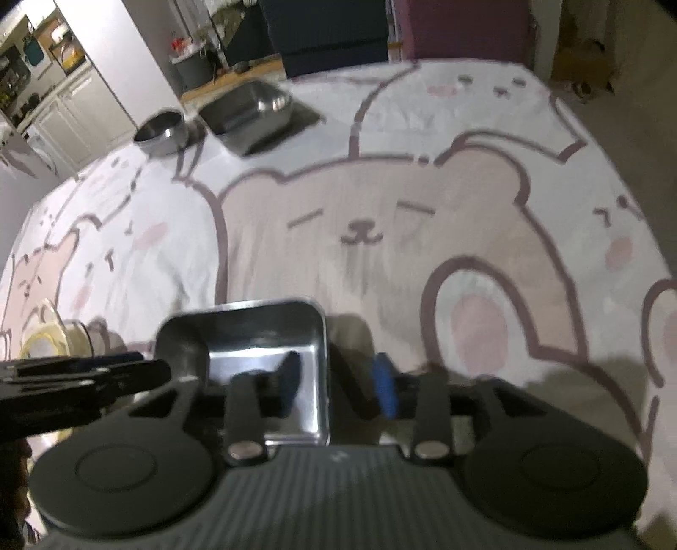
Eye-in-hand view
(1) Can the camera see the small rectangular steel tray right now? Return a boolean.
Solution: true
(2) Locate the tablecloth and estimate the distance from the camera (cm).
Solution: (x=381, y=203), 28 centimeters
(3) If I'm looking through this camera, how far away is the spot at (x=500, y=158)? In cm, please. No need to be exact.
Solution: 28 centimeters
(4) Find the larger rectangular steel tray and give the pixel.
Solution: (x=250, y=110)
